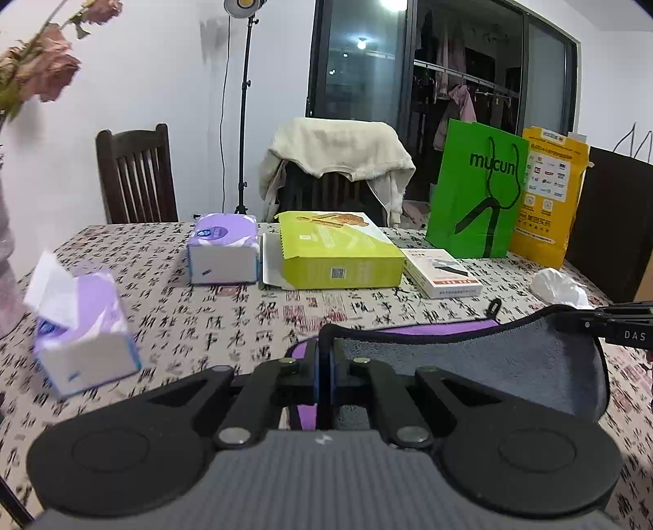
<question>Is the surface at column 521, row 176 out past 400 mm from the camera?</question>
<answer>yes</answer>
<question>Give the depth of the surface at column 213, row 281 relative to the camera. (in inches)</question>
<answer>15.7 in</answer>
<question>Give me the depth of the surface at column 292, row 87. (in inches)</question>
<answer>61.5 in</answer>
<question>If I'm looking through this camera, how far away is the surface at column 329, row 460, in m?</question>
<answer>0.051 m</answer>
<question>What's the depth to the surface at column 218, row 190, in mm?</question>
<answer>1594 mm</answer>
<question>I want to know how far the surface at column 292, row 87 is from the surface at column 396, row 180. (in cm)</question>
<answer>88.2 cm</answer>
